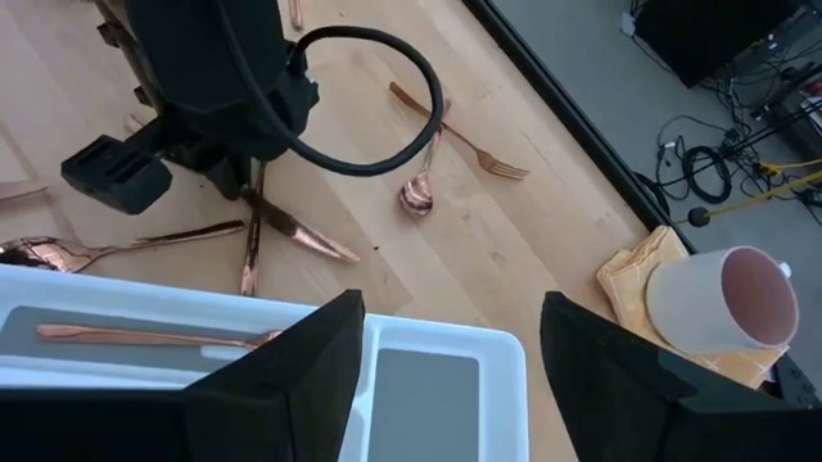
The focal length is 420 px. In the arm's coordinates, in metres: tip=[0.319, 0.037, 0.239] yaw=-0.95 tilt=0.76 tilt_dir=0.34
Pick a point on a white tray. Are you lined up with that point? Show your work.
White tray: at (55, 294)
Going straight down, the gripper lands at: (343, 364)
Offset right in the picture ~ -0.191 m
Offset up in the picture ~ 0.034 m
Picture right, in the arm's axes = (cos(yaw), sin(yaw)) = (cos(-0.95), sin(-0.95)) = (0.582, -0.813)
Picture up, in the arm's axes = (-sin(yaw), cos(yaw)) = (0.813, 0.582)
Move = offset right * picture right + offset up * picture up = -0.191 * (0.582, -0.813) + 0.034 * (0.813, 0.582) = (-0.084, 0.175) m
Goal = tip + move = (0.319, 0.037) + (-0.084, 0.175) = (0.235, 0.212) m
Distance to move = sqrt((-0.084)**2 + 0.175**2) = 0.194 m
Lined up (within 0.02 m)? 0.194 >= 0.02, so no
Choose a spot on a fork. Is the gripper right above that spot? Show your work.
Fork: at (492, 164)
Going straight down, the gripper lands at: (343, 364)
Offset right in the picture ~ 0.147 m
Offset up in the picture ~ 0.211 m
Picture right, in the arm's axes = (cos(yaw), sin(yaw)) = (cos(-0.95), sin(-0.95)) = (0.582, -0.813)
Picture up, in the arm's axes = (-sin(yaw), cos(yaw)) = (0.813, 0.582)
Move = offset right * picture right + offset up * picture up = 0.147 * (0.582, -0.813) + 0.211 * (0.813, 0.582) = (0.257, 0.003) m
Goal = tip + move = (0.319, 0.037) + (0.257, 0.003) = (0.576, 0.040) m
Distance to move = sqrt(0.257**2 + 0.003**2) = 0.257 m
Lined up (within 0.02 m)? 0.257 >= 0.02, so no
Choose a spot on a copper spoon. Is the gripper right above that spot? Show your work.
Copper spoon: at (55, 333)
Going straight down, the gripper lands at: (343, 364)
Offset right in the picture ~ -0.198 m
Offset up in the picture ~ 0.014 m
Picture right, in the arm's axes = (cos(yaw), sin(yaw)) = (cos(-0.95), sin(-0.95)) = (0.582, -0.813)
Picture up, in the arm's axes = (-sin(yaw), cos(yaw)) = (0.813, 0.582)
Move = offset right * picture right + offset up * picture up = -0.198 * (0.582, -0.813) + 0.014 * (0.813, 0.582) = (-0.104, 0.169) m
Goal = tip + move = (0.319, 0.037) + (-0.104, 0.169) = (0.215, 0.206) m
Distance to move = sqrt((-0.104)**2 + 0.169**2) = 0.198 m
Lined up (within 0.02 m)? 0.198 >= 0.02, so no
